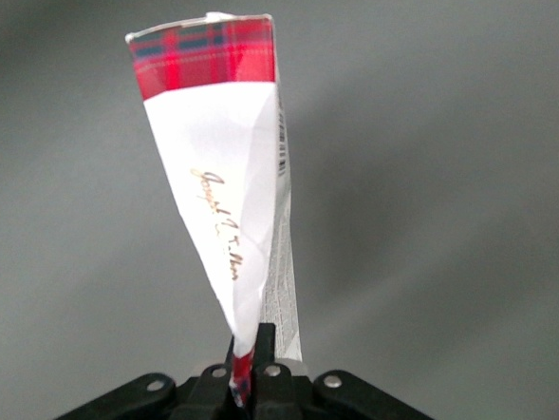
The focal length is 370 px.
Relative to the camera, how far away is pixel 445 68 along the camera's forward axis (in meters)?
0.402

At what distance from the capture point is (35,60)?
37.5 cm

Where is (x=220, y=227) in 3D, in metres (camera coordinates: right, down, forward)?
(-0.020, 0.006, 0.127)

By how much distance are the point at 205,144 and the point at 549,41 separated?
450 millimetres

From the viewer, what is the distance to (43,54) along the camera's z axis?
375 millimetres

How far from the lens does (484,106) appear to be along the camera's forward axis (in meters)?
0.414

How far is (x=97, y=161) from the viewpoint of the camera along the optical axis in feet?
1.313

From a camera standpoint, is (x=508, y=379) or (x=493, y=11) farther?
(x=508, y=379)

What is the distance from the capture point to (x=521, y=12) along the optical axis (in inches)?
15.54

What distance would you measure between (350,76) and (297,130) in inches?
3.15

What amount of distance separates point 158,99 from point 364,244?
355 millimetres

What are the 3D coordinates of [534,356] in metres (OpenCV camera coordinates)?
(0.349, 0.201, 0.494)

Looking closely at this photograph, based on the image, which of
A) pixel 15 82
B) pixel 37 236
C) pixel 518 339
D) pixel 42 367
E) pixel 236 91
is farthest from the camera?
pixel 518 339

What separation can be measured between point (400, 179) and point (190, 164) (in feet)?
1.130

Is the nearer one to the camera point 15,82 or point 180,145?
point 180,145

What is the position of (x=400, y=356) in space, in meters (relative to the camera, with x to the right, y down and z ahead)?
(0.161, 0.194, 0.480)

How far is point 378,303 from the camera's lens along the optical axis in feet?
1.509

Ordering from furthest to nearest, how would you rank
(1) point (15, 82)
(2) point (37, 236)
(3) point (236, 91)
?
(2) point (37, 236) > (1) point (15, 82) > (3) point (236, 91)

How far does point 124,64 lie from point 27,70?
0.098m

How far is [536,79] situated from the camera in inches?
16.18

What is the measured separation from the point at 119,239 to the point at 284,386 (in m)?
0.365

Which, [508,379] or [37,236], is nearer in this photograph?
[37,236]

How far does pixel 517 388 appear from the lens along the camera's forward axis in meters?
0.504
